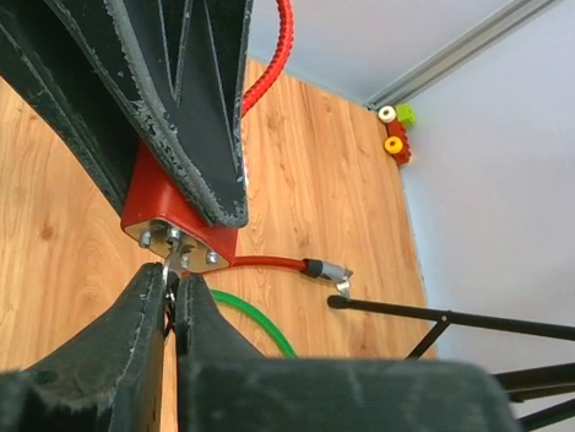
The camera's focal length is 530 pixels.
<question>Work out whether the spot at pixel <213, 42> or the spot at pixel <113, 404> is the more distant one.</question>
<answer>The spot at pixel <213, 42>.</answer>
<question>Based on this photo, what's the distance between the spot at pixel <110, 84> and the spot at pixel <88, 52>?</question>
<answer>9 mm.</answer>
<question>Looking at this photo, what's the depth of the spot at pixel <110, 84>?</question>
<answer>118 mm.</answer>
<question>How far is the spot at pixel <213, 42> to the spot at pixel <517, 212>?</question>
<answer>741 mm.</answer>
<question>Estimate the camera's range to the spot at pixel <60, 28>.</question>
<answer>127 mm.</answer>
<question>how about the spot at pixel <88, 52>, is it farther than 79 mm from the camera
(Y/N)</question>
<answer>Y.</answer>
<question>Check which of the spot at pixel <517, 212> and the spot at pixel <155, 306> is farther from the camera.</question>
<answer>The spot at pixel <517, 212>.</answer>
